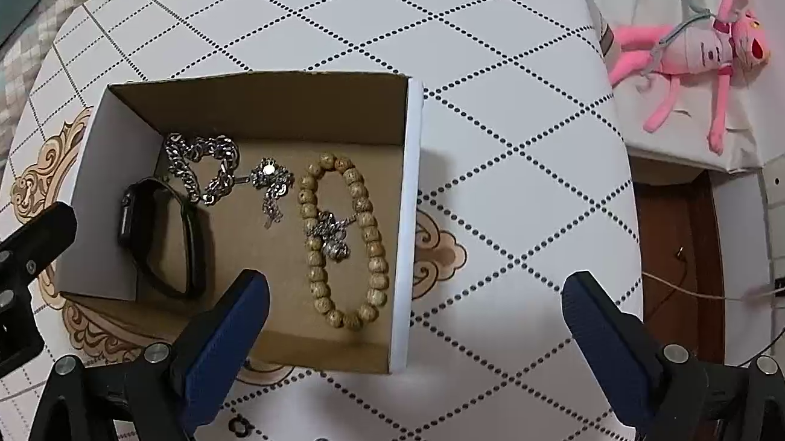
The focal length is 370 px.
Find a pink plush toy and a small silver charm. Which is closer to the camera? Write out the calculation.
Pink plush toy: at (680, 58), depth ≈ 50.9 cm
Small silver charm: at (332, 229), depth ≈ 19.7 cm
Compare the depths: 19.7 < 50.9
Closer to the camera: small silver charm
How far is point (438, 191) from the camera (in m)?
0.210
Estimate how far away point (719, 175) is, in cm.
56.7
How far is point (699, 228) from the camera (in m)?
0.617
